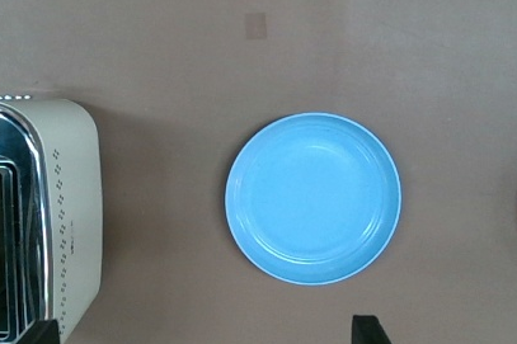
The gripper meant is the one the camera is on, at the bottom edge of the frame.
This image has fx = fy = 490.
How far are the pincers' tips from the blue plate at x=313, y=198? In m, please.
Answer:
0.418 m
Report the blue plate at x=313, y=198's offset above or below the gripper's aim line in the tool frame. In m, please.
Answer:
Down by 0.038 m
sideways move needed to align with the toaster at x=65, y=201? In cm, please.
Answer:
Left by 14.5 cm
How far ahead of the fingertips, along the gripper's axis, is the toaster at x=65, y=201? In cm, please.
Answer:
26.9 cm
